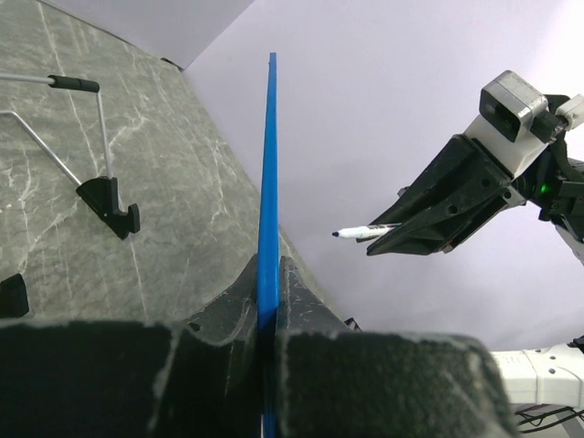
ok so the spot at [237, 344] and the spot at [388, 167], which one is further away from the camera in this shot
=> The spot at [388, 167]
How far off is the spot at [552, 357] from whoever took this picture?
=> 447 mm
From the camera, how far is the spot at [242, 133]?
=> 837 mm
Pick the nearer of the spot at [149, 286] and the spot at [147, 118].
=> The spot at [149, 286]
